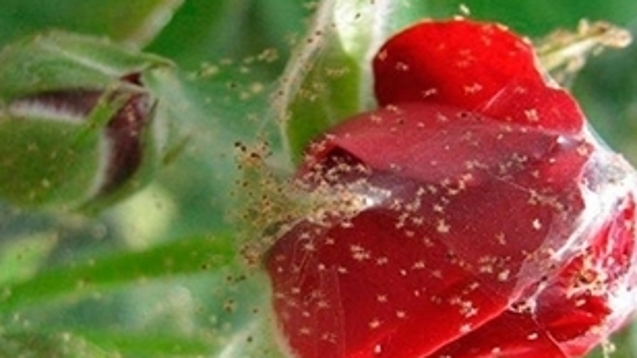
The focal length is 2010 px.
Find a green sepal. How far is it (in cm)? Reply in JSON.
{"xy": [346, 40], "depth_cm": 16.2}
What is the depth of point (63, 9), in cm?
18.6
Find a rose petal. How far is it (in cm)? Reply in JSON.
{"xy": [420, 243], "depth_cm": 14.6}
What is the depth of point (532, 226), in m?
0.14
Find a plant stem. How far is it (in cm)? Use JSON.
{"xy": [114, 272], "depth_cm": 16.9}
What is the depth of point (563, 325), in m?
0.15
